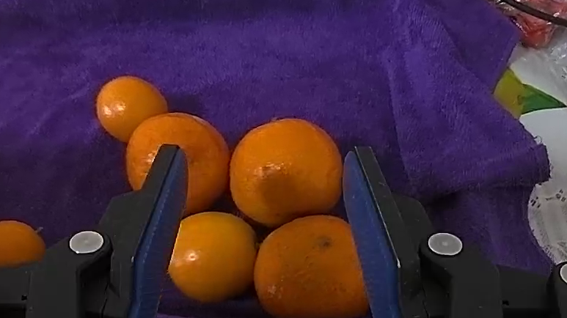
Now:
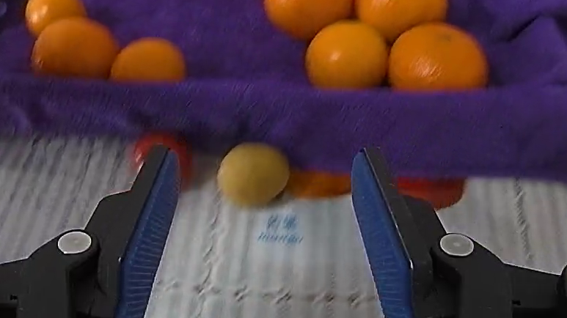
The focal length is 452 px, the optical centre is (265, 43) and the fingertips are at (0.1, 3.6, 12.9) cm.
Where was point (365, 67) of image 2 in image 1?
[227, 273]
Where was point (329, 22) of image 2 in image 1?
[192, 210]
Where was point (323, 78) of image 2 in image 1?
[181, 280]
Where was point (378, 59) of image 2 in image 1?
[243, 264]
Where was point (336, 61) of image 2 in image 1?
[193, 263]
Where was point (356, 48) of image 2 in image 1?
[217, 250]
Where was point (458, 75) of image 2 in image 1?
[331, 298]
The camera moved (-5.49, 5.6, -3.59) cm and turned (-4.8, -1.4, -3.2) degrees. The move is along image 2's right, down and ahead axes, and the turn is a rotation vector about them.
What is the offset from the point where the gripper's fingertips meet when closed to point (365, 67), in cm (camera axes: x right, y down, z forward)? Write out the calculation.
Match in image 1: (227, 273)
Lens distortion: too large to triangulate
Depth by eye ≈ 17.9 cm
Right of the camera = (x − centre x) × depth / focal length = (365 − 265) × 17.9 / 452 = 4.0 cm
Down from the camera = (y − centre y) × depth / focal length = (67 − 43) × 17.9 / 452 = 1.0 cm
Offset = (right, down, depth) − fingertips = (4.0, 1.0, 17.9) − (0.1, 3.6, 12.9) = (3.9, -2.6, 5.0) cm
Between the fingers? no
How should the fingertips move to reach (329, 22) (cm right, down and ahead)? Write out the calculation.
Match in image 1: (192, 210)
Lens distortion: small
Without the rotation = (192, 210) rotated by (4.8, 1.4, 3.2) degrees = (197, 164)
Disparity in y = 164 − 22 = 142 px
Pixels from centre = 164 − 43 = 121 px
Depth = (focal length × move down − pixels from centre × move ahead) / disparity = (452 × 5.6 − 121 × (-3.59)) / 142 = (2531.2 − (-434.39)) / 142 = 2965.59 / 142 = 20.9 cm
Right of the camera = (x − centre x) × depth / focal length = (329 − 265) × 20.9 / 452 = 3.0 cm
Down from the camera = (y − centre y) × depth / focal length = (22 − 43) × 20.9 / 452 = -1.0 cm
Offset = (right, down, depth) − fingertips = (3.0, -1.0, 20.9) − (0.1, 3.6, 12.9) = (2.9, -4.6, 8.0) cm
Between the fingers? no
